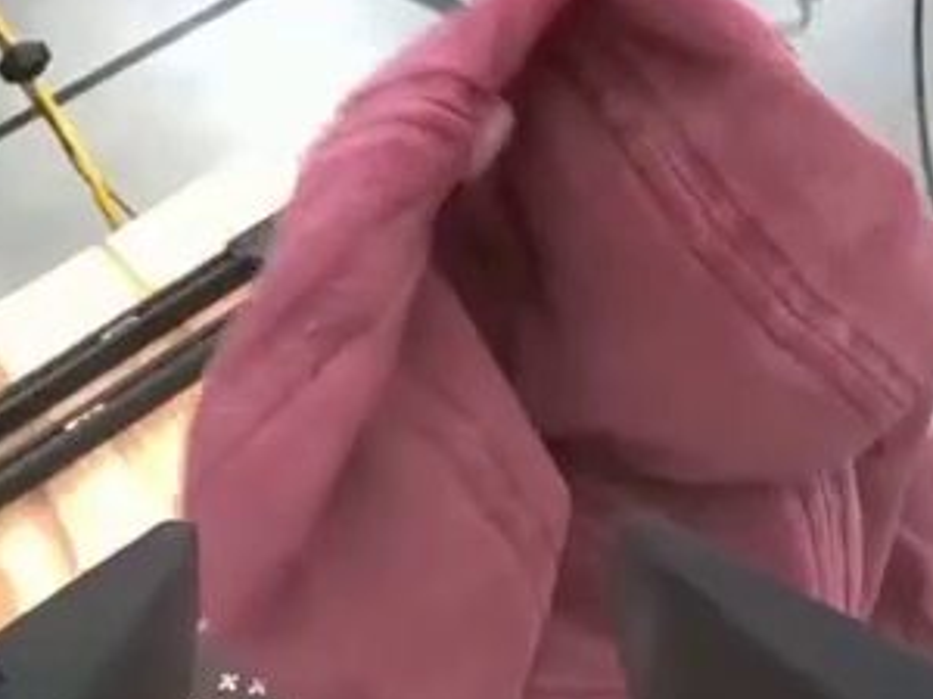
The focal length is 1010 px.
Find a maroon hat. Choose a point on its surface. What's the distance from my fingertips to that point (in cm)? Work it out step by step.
Where the fingertips would meet: at (416, 560), depth ≈ 10.9 cm
Maroon hat: at (608, 352), depth ≈ 20.4 cm
Ahead = object depth − fingertip depth = 20.4 − 10.9 = 9.5 cm
Right of the fingertips ≈ 4.8 cm
Down from the fingertips ≈ -2.6 cm
Straight-line distance = √(ahead² + right² + down²) = √(9.5² + 4.8² + (-2.6)²) = 11.0 cm
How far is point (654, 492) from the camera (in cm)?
21.7
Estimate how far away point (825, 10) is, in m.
2.071
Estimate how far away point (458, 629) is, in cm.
19.0
